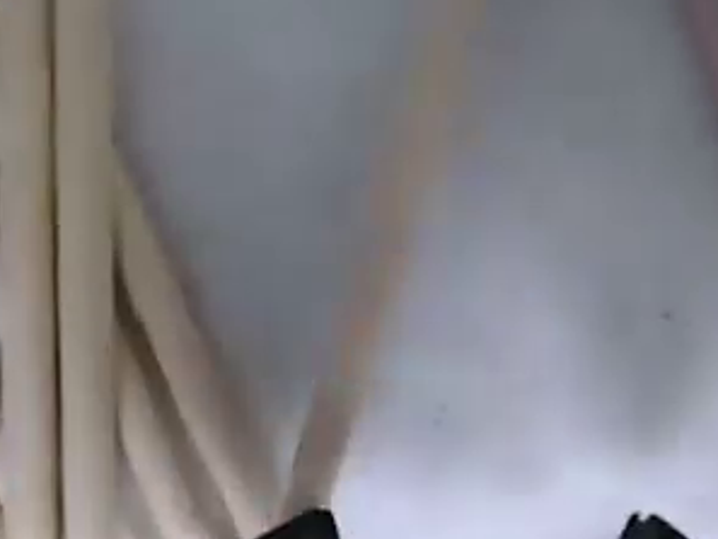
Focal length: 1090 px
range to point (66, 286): 0.148 metres
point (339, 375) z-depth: 0.159 metres
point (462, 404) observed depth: 0.162 metres
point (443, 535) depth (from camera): 0.167 metres
